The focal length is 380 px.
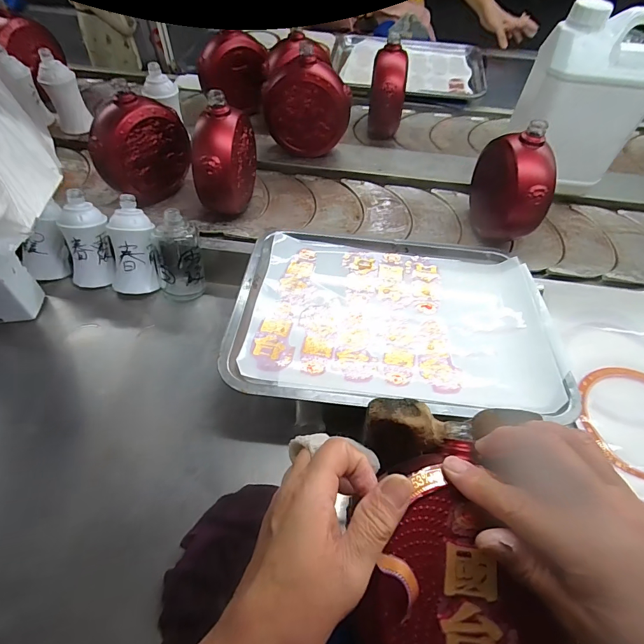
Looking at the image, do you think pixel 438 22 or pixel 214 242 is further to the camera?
pixel 438 22

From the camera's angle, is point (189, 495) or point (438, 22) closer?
point (189, 495)

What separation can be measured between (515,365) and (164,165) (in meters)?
0.545

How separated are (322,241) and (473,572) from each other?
1.302ft

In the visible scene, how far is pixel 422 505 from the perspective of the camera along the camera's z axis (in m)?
0.230

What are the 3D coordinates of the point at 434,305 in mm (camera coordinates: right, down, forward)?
(134, -20, 456)

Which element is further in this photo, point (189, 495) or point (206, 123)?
point (206, 123)

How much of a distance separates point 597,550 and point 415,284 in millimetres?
336

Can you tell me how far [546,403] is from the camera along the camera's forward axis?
36.5 cm

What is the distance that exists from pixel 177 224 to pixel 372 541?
416 mm

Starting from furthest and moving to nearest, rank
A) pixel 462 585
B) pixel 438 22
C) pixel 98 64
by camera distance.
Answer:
pixel 438 22 > pixel 98 64 > pixel 462 585

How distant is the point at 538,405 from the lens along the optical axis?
36.6cm

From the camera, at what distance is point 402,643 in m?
0.207

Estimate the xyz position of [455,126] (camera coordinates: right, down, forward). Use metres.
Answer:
(0.280, -0.407, 0.798)

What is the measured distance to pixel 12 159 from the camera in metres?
0.334

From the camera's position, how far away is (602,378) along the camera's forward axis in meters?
0.442

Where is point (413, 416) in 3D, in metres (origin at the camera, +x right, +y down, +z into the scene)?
(0.064, 0.066, 0.268)

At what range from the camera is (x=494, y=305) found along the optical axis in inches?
17.69

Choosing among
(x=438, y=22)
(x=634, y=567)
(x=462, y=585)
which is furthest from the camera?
(x=438, y=22)

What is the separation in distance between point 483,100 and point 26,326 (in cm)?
112.6

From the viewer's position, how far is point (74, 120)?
68.0 cm

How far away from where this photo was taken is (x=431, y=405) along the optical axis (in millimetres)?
351

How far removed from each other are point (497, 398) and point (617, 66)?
1.565 feet
